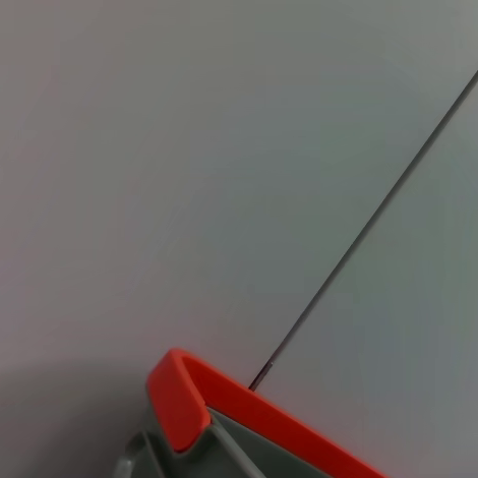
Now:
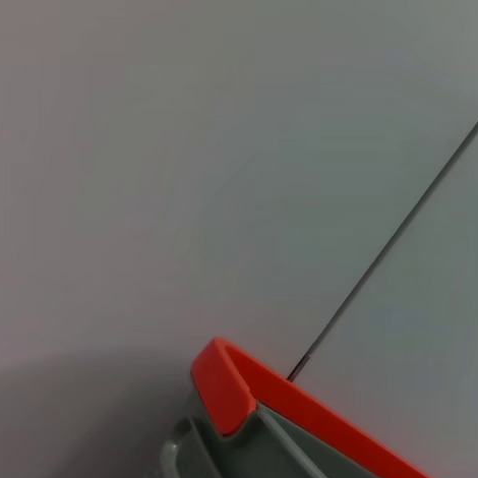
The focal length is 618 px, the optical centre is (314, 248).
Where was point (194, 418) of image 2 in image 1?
[149, 433]
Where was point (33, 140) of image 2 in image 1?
out of view
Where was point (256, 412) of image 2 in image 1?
[210, 427]
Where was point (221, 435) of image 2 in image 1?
[174, 452]
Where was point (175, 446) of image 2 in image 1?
[130, 463]
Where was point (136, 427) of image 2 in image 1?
[93, 442]
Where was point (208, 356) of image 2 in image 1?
[164, 369]
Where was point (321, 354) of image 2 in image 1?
[284, 360]
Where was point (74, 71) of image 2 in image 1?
[19, 76]
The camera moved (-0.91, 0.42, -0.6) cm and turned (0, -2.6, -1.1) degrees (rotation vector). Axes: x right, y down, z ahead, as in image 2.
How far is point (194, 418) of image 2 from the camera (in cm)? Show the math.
In image 1: (149, 433)
Lens distortion: small
Without the rotation = (149, 433) rotated by (0, 2.6, 1.1) degrees = (175, 428)
Shift in x = 175 - 194 = -19 px
Pixels from centre = 175 - 314 = -139 px
Depth = (focal length × move right - pixels from centre × move ahead) / shift = (618 × (-0.91) - (-139) × (-0.6)) / (-19) = (-562.38 - 83.4) / (-19) = -645.78 / (-19) = 34.0 cm
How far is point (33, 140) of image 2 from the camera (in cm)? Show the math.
In image 1: out of view, so can't triangulate
Estimated depth ≈ 38.9 cm
